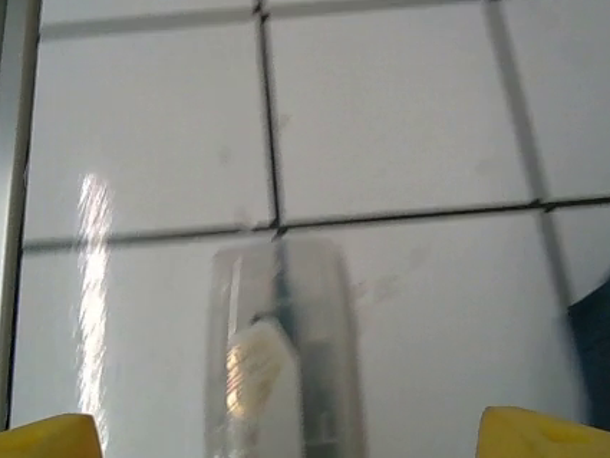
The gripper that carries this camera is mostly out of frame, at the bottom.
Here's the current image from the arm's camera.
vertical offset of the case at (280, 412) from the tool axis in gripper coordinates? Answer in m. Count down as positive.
0.059
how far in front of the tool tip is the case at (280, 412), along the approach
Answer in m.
0.067
